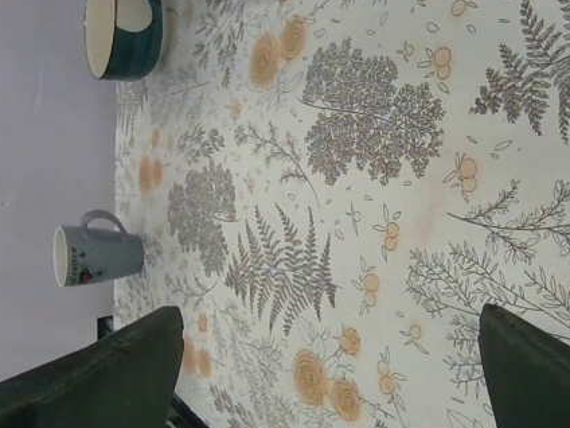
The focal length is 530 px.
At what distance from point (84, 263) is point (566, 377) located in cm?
58.2

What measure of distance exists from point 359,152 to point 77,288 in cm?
58.7

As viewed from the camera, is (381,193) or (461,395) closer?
(461,395)

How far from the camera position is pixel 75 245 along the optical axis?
598 millimetres

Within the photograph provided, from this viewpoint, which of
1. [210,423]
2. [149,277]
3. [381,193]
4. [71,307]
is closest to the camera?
[381,193]

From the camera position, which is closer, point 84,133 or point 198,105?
point 198,105

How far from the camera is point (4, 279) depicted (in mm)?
726

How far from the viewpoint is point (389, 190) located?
30.1 cm

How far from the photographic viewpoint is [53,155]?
2.406 ft

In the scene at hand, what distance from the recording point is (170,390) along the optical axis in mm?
137

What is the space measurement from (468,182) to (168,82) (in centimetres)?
40.1

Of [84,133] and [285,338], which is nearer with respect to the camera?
[285,338]

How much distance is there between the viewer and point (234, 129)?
0.454m

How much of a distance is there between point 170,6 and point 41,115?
0.261 metres

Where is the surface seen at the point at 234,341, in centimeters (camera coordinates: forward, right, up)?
(46.0, -4.3, -11.1)

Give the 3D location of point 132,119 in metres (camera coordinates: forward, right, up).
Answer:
(0.677, -0.186, 0.115)

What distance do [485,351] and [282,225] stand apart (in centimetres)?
26.6

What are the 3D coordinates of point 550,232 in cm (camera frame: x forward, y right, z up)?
(21.8, 11.5, -0.8)

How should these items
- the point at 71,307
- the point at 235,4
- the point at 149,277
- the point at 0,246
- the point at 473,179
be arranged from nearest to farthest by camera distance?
the point at 473,179 → the point at 235,4 → the point at 149,277 → the point at 0,246 → the point at 71,307

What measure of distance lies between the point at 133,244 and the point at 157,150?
0.397ft

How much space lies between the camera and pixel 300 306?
376 mm

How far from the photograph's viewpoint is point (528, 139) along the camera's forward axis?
0.743ft

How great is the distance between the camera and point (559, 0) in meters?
0.216
